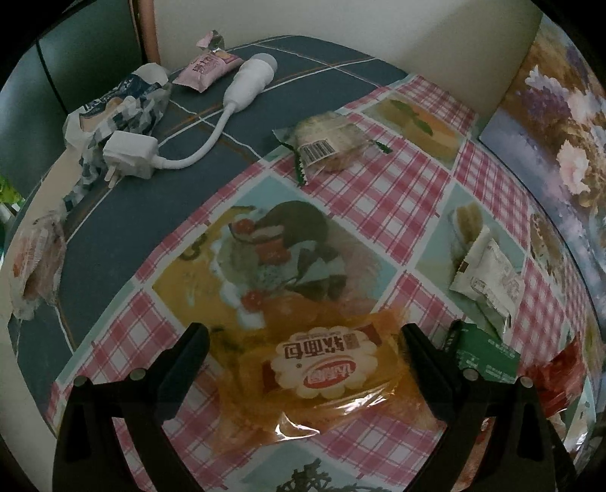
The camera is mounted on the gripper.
3D dist the orange bread packet at pixel 326,371 to the point at 174,368 ... 60 mm.
the orange bread packet at pixel 326,371 distance from viewpoint ... 86 mm.
the point at 320,409 ↔ the point at 280,158 distance ... 170 mm.
the point at 266,131 vs the point at 222,258 nearer camera ... The point at 222,258.
direct distance the point at 266,131–the point at 222,258 ... 124 mm.
the point at 320,409 observed depth ... 80 mm.
distance from camera to the point at 174,368 ... 71 mm.
